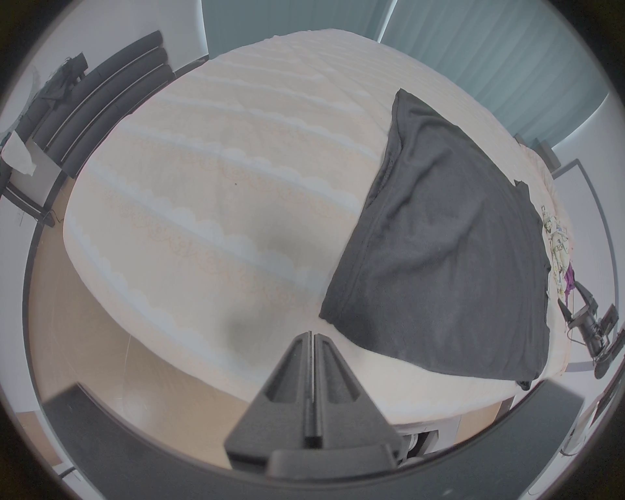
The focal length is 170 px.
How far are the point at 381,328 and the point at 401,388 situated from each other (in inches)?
2.38

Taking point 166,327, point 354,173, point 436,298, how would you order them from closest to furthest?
point 166,327 < point 436,298 < point 354,173

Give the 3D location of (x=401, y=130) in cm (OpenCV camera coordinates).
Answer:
(12.0, -16.0, 18.0)

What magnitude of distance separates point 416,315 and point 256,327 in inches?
4.84

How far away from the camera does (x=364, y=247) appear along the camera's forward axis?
5.01 inches

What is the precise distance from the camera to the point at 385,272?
12.4 centimetres

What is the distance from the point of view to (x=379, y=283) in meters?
0.121

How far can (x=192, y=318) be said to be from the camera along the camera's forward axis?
0.098 m

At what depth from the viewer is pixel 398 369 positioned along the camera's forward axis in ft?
0.353

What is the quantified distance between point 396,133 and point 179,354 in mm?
319

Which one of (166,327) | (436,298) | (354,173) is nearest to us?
(166,327)

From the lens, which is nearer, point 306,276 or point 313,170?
point 306,276

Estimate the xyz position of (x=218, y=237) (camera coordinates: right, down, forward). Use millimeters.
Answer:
(-70, -9, 117)

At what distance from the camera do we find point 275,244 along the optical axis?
0.404 feet

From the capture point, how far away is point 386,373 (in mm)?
106

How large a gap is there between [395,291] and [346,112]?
22.7 cm

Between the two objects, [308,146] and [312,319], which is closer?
[312,319]

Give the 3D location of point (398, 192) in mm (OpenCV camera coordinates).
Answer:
(83, -55, 146)

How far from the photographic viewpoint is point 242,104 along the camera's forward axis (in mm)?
168

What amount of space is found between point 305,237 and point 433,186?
162mm

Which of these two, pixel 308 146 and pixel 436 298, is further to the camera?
pixel 308 146

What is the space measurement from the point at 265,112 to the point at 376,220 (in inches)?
7.30

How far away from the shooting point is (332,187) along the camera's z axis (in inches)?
5.76
